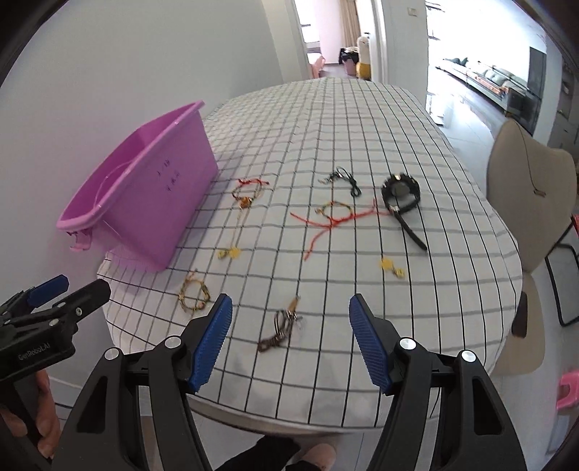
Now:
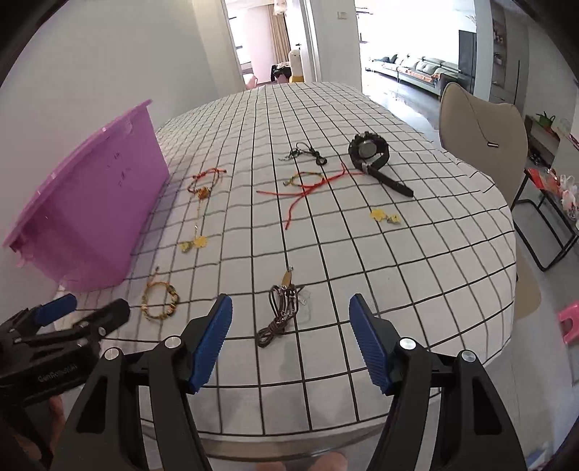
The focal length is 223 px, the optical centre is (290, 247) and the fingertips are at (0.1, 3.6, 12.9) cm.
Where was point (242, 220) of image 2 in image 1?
[271, 241]
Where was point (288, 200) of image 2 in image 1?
[315, 230]
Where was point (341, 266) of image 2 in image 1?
[337, 306]
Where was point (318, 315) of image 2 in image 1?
[308, 340]
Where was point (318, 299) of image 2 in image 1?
[311, 328]
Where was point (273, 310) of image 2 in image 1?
[275, 327]
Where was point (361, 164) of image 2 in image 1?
[389, 205]
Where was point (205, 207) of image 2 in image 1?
[244, 218]
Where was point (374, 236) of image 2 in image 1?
[375, 285]
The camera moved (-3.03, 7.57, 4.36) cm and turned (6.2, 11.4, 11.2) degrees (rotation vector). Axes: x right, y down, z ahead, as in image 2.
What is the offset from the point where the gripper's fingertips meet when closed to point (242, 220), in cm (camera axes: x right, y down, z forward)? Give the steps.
Same point in image 1: (271, 241)
Lens distortion: small
Corrected for the turn = (271, 241) rotated by (-6.2, -11.4, -11.2) degrees = (227, 274)
Shift in y = 274 - 220 = 54 px
Pixels from centre = 274 - 247 = 27 px
Depth = (focal length * move down - pixels from centre * move ahead) / shift = (223 * 7.57 - 27 * 4.36) / 54 = (1688.11 - 117.72) / 54 = 1570.39 / 54 = 29.1 cm
Right of the camera ~ -6.4 cm
Down from the camera ~ -3.6 cm
From the fingertips = (right, down, depth) - fingertips = (-6.4, -3.6, 29.1) - (0.1, 3.6, 12.9) = (-6.5, -7.2, 16.2) cm
Would closing now pinch that exact spot? no
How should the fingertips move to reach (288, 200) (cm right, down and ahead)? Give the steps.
Same point in image 1: (315, 230)
Lens distortion: small
Corrected for the turn = (315, 230) rotated by (-6.2, -11.4, -11.2) degrees = (269, 254)
Shift in y = 254 - 200 = 54 px
Pixels from centre = 254 - 247 = 7 px
Depth = (focal length * move down - pixels from centre * move ahead) / shift = (223 * 7.57 - 7 * 4.36) / 54 = (1688.11 - 30.52) / 54 = 1657.59 / 54 = 30.7 cm
Right of the camera = (x - centre x) * depth / focal length = (288 - 290) * 30.7 / 223 = -0.3 cm
Down from the camera = (y - centre y) * depth / focal length = (200 - 247) * 30.7 / 223 = -6.5 cm
From the fingertips = (right, down, depth) - fingertips = (-0.3, -6.5, 30.7) - (0.1, 3.6, 12.9) = (-0.4, -10.1, 17.8) cm
Would closing now pinch that exact spot? no
